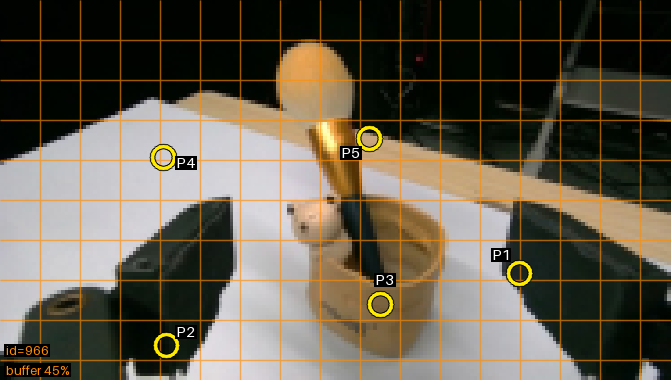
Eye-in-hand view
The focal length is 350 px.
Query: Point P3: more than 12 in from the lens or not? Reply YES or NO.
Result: NO
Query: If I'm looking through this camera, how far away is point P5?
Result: 18.2 in
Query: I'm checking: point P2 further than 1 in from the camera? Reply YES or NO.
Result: YES
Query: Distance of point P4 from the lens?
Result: 16.8 in
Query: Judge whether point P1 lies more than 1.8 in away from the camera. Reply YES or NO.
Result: YES
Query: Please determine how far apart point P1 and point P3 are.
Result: 4.0 in
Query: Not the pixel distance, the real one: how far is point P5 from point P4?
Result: 10.3 in
